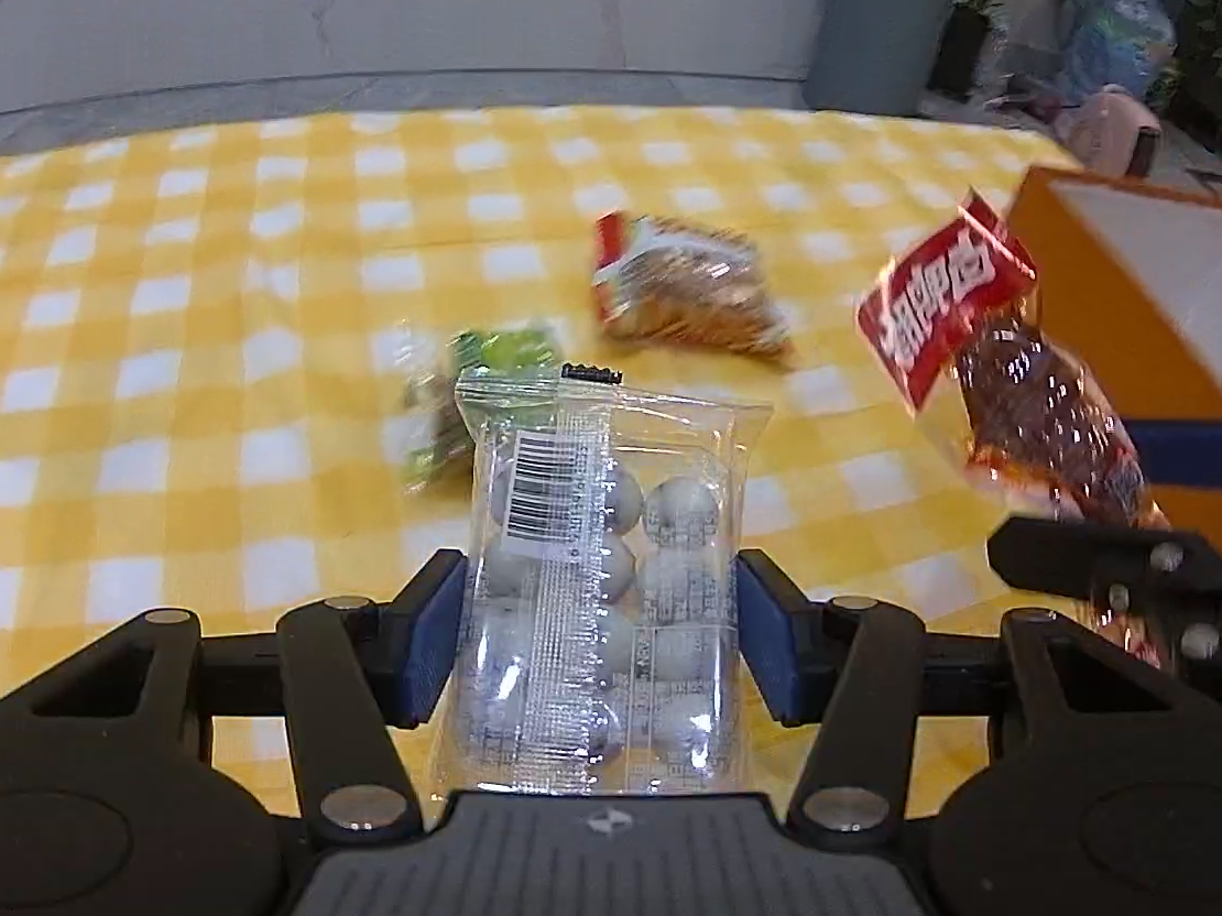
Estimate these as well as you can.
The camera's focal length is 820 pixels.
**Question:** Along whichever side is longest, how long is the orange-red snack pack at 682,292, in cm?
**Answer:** 8.4cm

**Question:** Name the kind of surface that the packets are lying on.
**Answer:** A cloth-covered surface with a checked pattern

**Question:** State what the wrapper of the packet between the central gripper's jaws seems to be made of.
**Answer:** It seems to be made of clear, shiny plastic.

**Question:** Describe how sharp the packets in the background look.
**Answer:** Somewhat blurry, with motion blur

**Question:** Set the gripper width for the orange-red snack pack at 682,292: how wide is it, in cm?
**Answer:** 5.6cm

